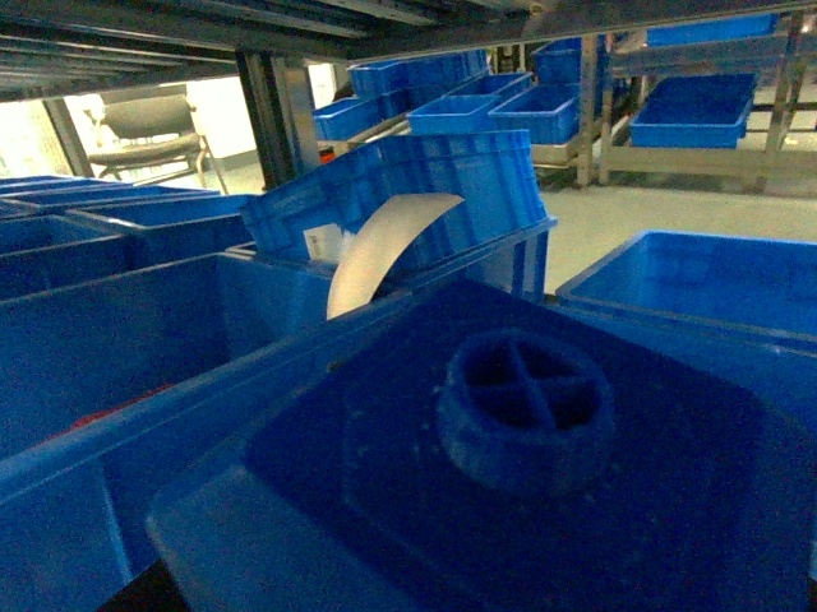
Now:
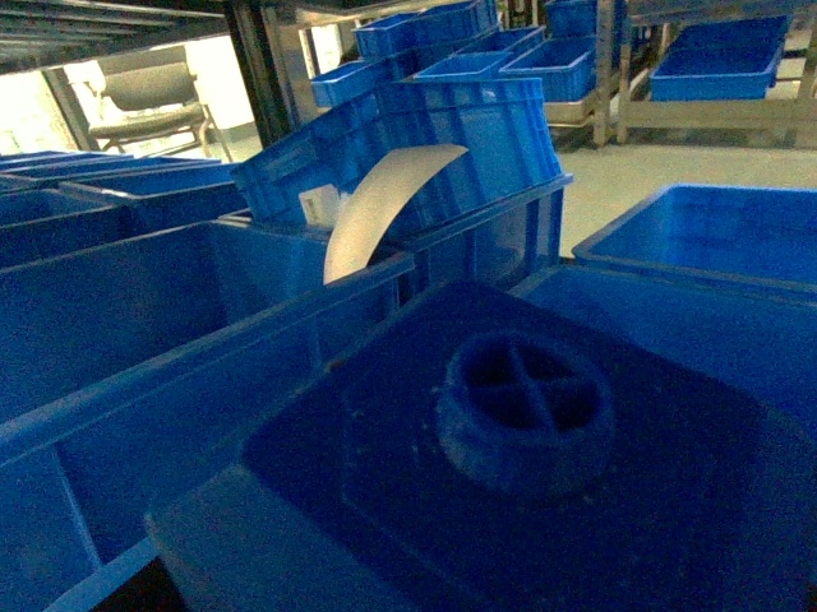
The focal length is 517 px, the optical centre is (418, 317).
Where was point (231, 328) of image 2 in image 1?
[251, 357]
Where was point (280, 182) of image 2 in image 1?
[286, 220]
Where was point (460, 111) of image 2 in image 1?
[455, 160]
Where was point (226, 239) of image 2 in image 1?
[233, 271]
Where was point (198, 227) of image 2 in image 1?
[206, 259]
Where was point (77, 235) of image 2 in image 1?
[84, 262]
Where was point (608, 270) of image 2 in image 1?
[589, 312]
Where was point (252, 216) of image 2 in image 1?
[256, 249]
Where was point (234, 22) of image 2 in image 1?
[245, 69]
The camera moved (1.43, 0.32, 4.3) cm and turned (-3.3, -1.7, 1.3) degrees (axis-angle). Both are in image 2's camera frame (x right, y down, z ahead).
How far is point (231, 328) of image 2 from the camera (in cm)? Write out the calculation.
Match in image 1: (251, 357)
Lens distortion: small
Corrected for the turn = (251, 357) rotated by (3.3, 1.7, -1.3) degrees = (269, 330)
Parallax in x = 269 - 231 = 38 px
Pixels from centre = 269 - 418 = -149 px
Depth = (focal length * move right - pixels from centre * move ahead) / parallax = (517 * 1.43 - (-149) * 4.3) / 38 = (739.31 - (-640.7)) / 38 = 1380.01 / 38 = 36.3 cm
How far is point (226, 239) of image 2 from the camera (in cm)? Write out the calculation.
Match in image 1: (233, 271)
Lens distortion: small
Corrected for the turn = (233, 271) rotated by (3.3, 1.7, -1.3) degrees = (248, 245)
Parallax in x = 248 - 226 = 22 px
Pixels from centre = 248 - 418 = -170 px
Depth = (focal length * move right - pixels from centre * move ahead) / parallax = (517 * 1.43 - (-170) * 4.3) / 22 = (739.31 - (-731)) / 22 = 1470.31 / 22 = 66.8 cm
